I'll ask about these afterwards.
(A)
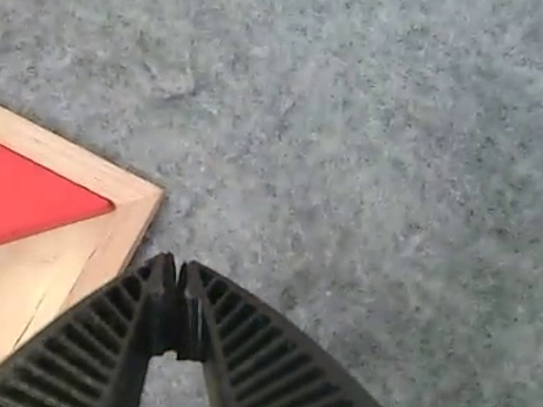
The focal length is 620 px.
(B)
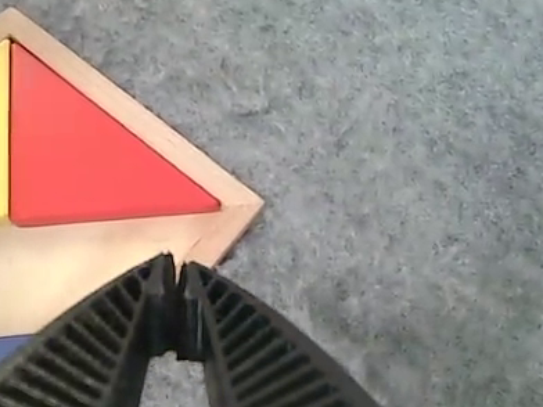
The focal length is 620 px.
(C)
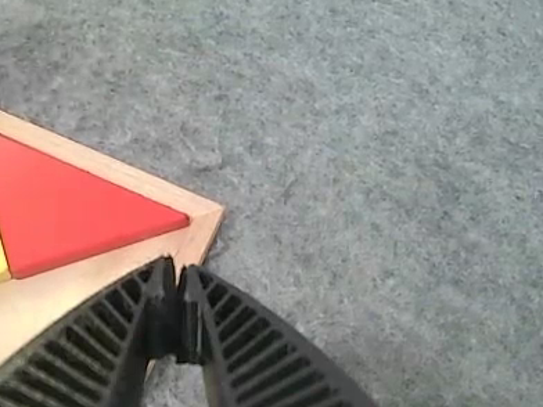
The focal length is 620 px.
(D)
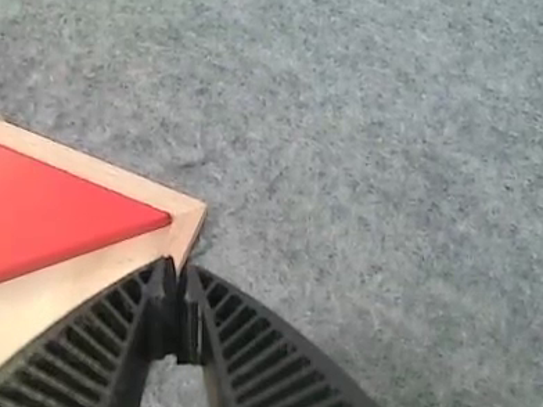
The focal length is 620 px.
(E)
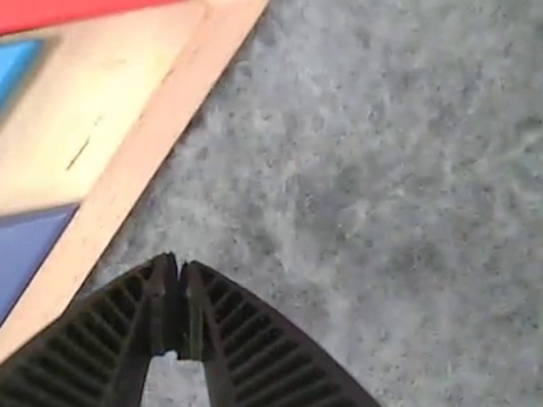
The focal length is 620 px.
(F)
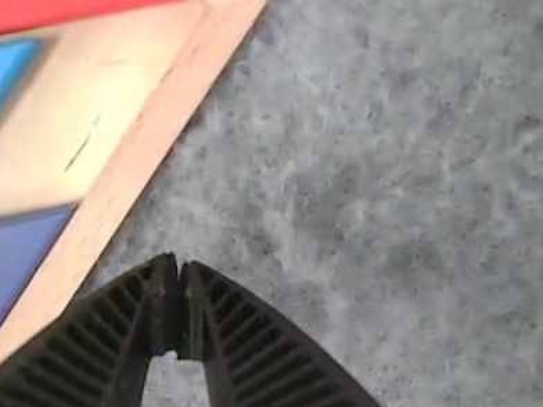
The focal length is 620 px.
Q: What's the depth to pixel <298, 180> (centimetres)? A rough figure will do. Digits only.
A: 15
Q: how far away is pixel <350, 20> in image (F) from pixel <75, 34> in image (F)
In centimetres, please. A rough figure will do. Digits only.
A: 6
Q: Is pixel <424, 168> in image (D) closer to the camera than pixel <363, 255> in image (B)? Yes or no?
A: no
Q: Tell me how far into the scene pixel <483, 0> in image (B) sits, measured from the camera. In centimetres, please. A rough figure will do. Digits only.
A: 27
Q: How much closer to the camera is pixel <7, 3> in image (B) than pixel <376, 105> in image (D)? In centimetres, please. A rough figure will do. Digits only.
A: 6
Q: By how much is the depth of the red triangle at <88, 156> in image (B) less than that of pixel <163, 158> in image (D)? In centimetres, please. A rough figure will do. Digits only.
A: 5
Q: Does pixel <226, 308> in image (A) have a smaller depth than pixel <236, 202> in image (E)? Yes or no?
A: yes
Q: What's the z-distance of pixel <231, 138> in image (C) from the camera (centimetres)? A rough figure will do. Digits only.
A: 28
